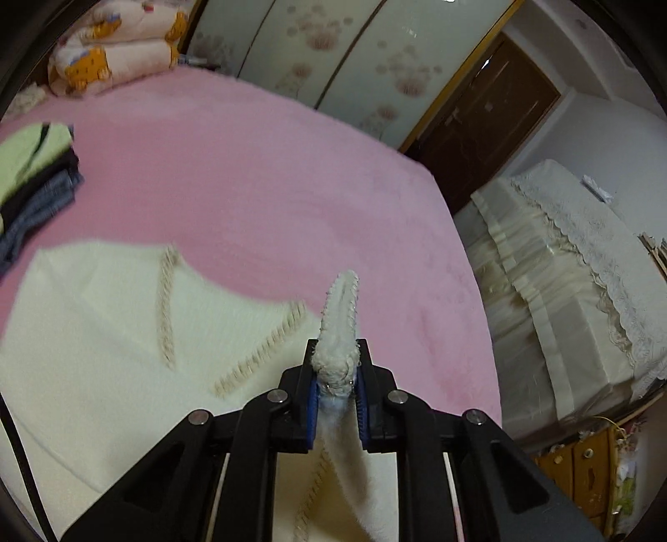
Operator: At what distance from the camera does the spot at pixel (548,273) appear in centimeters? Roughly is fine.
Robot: 73
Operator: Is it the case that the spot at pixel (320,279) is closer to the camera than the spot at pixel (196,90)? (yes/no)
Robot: yes
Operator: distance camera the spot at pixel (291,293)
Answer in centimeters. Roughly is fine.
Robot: 29
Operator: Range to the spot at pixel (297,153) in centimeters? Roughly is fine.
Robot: 53
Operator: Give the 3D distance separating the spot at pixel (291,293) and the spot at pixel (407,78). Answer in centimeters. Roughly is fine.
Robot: 170
